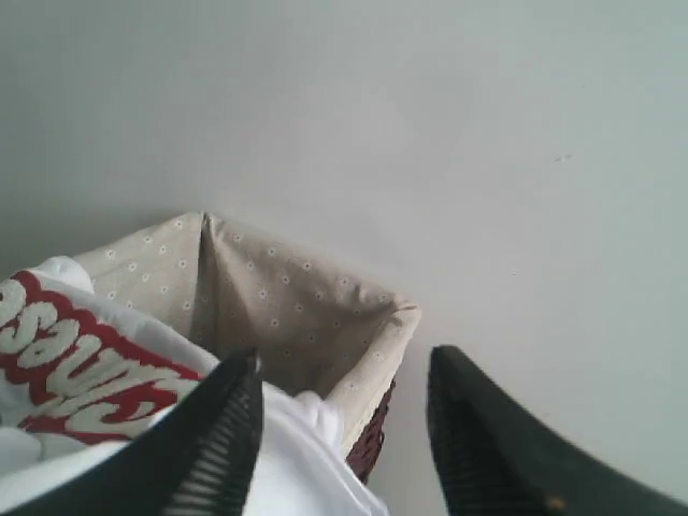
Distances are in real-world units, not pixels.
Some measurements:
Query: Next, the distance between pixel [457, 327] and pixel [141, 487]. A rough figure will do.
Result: Between pixel [457, 327] and pixel [141, 487], the distance is 48 cm.
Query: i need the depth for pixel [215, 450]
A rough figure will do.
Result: In this image, the depth of pixel [215, 450] is roughly 8 cm.
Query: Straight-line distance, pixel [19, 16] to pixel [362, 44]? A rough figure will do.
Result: distance from pixel [19, 16] to pixel [362, 44] is roughly 46 cm
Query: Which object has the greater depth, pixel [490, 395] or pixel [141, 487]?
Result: Comparing pixel [141, 487] and pixel [490, 395], the more distant object is pixel [490, 395].
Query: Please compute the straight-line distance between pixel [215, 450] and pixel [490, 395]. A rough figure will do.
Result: The 3D distance between pixel [215, 450] and pixel [490, 395] comes to 5 cm.
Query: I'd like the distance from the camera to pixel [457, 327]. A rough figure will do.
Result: Pixel [457, 327] lies at roughly 52 cm from the camera.
